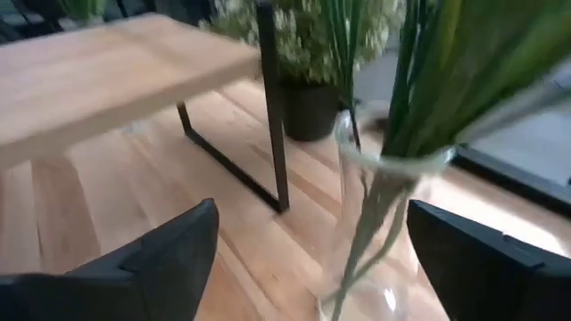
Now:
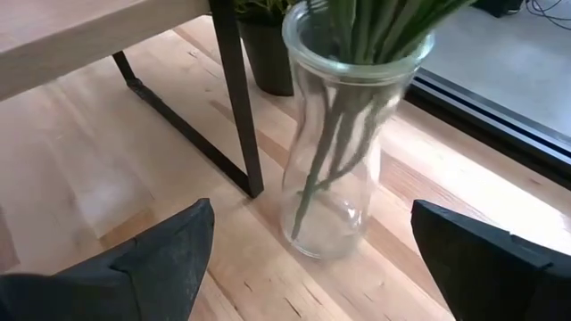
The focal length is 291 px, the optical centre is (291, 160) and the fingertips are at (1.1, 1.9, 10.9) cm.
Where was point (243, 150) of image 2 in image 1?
[277, 182]
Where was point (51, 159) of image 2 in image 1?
[127, 183]
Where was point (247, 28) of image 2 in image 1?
[282, 91]
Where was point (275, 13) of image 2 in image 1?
[303, 79]
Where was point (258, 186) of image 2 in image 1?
[285, 205]
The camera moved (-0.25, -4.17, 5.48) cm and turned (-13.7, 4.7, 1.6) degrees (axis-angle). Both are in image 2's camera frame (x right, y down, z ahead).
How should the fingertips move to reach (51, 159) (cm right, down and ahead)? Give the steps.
In image 1: (127, 183)
Lens distortion: small
With the camera's turn undone = (127, 183) rotated by (13.7, -4.7, -1.6) degrees = (92, 118)
Shift in x = 92 − 51 = 41 px
Pixels from centre = 92 − 291 = -199 px
Depth = (focal length × move right − pixels from centre × move ahead) / shift = (291 × (-0.25) − (-199) × 5.48) / 41 = (-72.75 − (-1090.52)) / 41 = 1017.77 / 41 = 24.8 cm
Right of the camera ≈ -20.8 cm
Down from the camera ≈ -0.1 cm
Offset = (right, down, depth) − fingertips = (-20.8, -0.1, 24.8) − (1.1, 1.9, 10.9) = (-21.9, -2.0, 13.9) cm
Would the fingertips close on that exact spot? no
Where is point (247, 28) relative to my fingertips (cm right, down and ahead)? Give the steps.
In image 1: (282, 91)
Lens distortion: small
With the camera's turn undone = (282, 91) rotated by (13.7, -4.7, -1.6) degrees = (253, 11)
Shift in y = 11 − 28 = -17 px
Pixels from centre = 11 − 160 = -149 px
Depth = (focal length × move down − pixels from centre × move ahead) / shift = (291 × (-4.17) − (-149) × 5.48) / (-17) = (-1213.47 − (-816.52)) / (-17) = -396.95 / (-17) = 23.3 cm
Right of the camera = (x − centre x) × depth / focal length = (247 − 291) × 23.3 / 291 = -3.5 cm
Down from the camera = (y − centre y) × depth / focal length = (28 − 160) × 23.3 / 291 = -10.6 cm
Offset = (right, down, depth) − fingertips = (-3.5, -10.6, 23.3) − (1.1, 1.9, 10.9) = (-4.6, -12.5, 12.4) cm
Would the fingertips close on that exact spot? no
